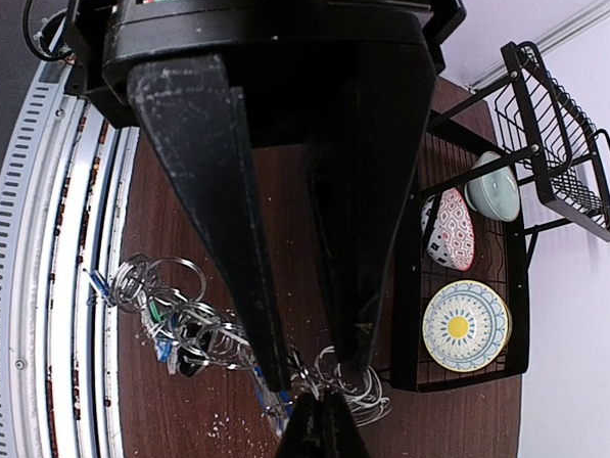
> Could you work out the distance between the spot at pixel x=461, y=399 and the spot at pixel x=338, y=196, in mm? Reply in plain English.
They're about 555mm apart.
> Guess how far the spot at pixel x=62, y=394 is from the lens. (in mm) Reply in plain English.
262mm from the camera.
> The spot at pixel x=461, y=37 or the spot at pixel x=425, y=48, farther from camera? Reply in plain English.
It's the spot at pixel x=461, y=37.
> Depth-wise, the spot at pixel x=411, y=91 or the spot at pixel x=530, y=209: which comes first? Reply in plain English.
The spot at pixel x=411, y=91 is closer to the camera.
